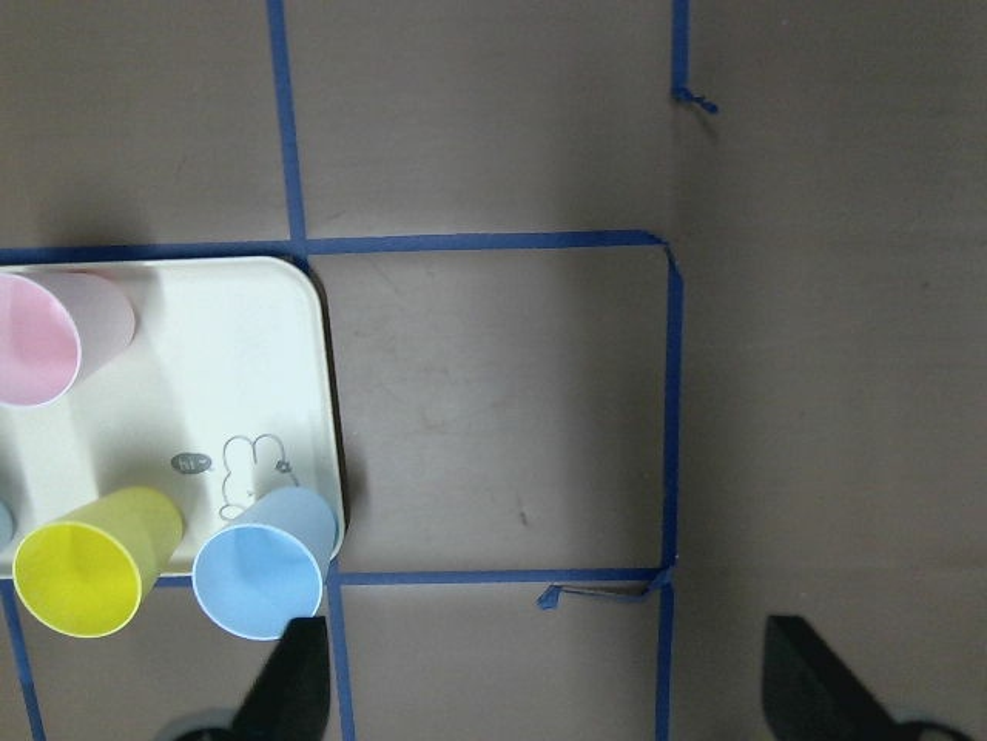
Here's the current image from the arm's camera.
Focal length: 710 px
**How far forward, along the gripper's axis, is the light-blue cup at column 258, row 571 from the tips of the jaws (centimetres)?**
About 30.0 cm

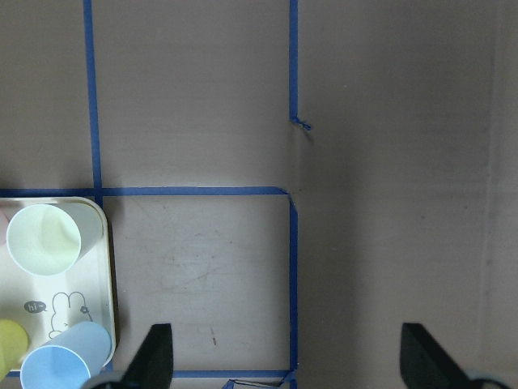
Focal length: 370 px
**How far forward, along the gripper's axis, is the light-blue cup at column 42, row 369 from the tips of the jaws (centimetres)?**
About 24.9 cm

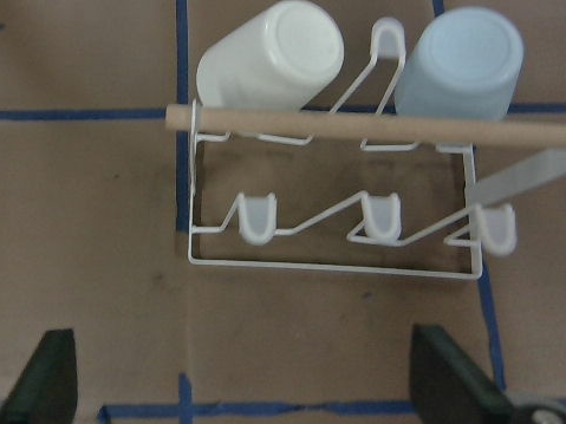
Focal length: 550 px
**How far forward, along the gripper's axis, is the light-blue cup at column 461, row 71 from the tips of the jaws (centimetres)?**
About 16.7 cm

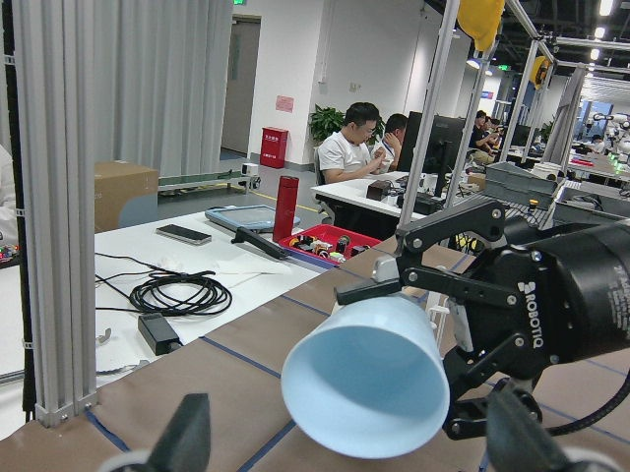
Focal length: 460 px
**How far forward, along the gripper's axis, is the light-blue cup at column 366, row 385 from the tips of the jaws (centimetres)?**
About 11.8 cm

